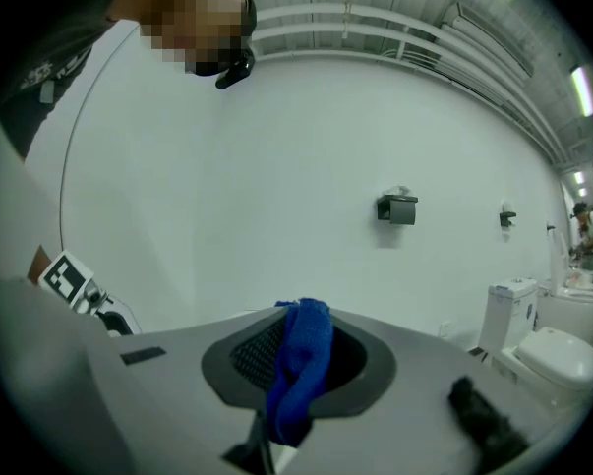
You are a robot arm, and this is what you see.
From the camera's viewpoint, the farther of the point at (424, 306) and the point at (309, 114) is the point at (309, 114).
From where the picture was taken, the point at (363, 177) is about 705 mm away.
The distance between the lens and the point at (363, 183) is 704 mm.
From the viewpoint of this photo, the point at (370, 195) is 696 mm away.
